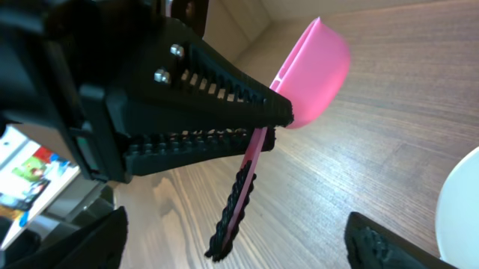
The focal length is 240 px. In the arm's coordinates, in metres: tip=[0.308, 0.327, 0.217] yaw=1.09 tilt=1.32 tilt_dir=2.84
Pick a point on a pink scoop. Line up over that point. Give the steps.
Pink scoop: pixel (310, 78)
Where the gripper would land: (237, 223)
Gap right in the image ≈ 0.045 m
Gap up in the image ≈ 0.074 m
Image right, in the arm's axes = (cos(yaw), sin(yaw)) = (cos(1.09), sin(1.09)) = (0.462, 0.887)
Image up, in the arm's axes = (-sin(yaw), cos(yaw)) = (-0.887, 0.462)
Move = gap right * image right + gap up * image up = 0.045 * (0.462, 0.887) + 0.074 * (-0.887, 0.462) = (-0.045, 0.074) m
Target = tip + move = (0.308, 0.327) + (-0.045, 0.074) = (0.263, 0.401) m
Length of the move = sqrt((-0.045)^2 + 0.074^2) = 0.087 m
Lined up to begin with (within 0.02 m)? 0.087 >= 0.02, so no
